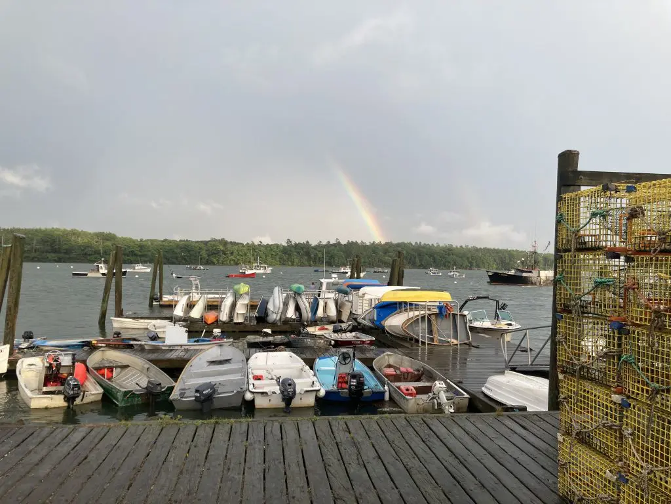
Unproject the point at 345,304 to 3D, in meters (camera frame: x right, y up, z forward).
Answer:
(0.58, -2.98, 23.64)

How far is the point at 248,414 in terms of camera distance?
9.80m

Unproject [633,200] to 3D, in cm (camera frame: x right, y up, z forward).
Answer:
(214, 37, 297)

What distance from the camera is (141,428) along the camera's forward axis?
5215 millimetres

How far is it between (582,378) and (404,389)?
6.78 metres

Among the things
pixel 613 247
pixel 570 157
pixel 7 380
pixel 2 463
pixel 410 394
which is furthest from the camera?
pixel 7 380

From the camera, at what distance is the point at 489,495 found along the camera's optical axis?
3.77 metres

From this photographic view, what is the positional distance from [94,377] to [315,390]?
19.7 ft

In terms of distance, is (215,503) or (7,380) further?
(7,380)

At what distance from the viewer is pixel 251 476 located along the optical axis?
4.07 meters

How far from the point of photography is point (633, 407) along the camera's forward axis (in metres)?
2.74

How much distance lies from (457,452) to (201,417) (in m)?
6.49

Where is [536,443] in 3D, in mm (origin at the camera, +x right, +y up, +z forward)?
(2400, -2283, 4930)

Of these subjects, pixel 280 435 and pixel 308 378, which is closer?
pixel 280 435

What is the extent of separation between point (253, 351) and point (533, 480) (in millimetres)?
11039

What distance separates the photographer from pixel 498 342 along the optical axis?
1698 centimetres

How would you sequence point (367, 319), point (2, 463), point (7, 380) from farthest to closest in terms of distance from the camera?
point (367, 319), point (7, 380), point (2, 463)

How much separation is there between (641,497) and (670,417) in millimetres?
660

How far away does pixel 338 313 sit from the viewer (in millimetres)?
23750

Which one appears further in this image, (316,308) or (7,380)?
(316,308)

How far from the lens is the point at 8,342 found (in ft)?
43.4

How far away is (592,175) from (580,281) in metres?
2.50

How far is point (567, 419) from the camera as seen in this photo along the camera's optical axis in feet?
11.2
